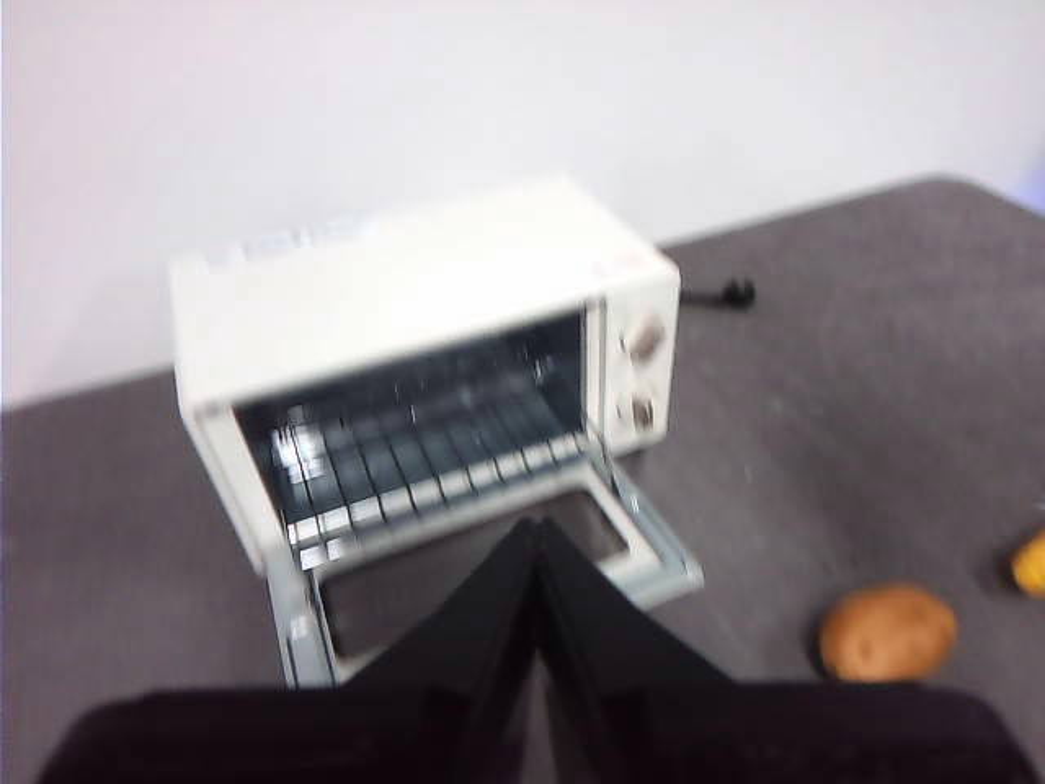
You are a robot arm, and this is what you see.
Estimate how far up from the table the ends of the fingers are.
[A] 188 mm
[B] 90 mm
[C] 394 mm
[C]
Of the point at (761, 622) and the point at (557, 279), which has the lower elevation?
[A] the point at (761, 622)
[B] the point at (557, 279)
[A]
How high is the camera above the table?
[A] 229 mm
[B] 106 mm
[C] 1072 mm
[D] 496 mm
[D]
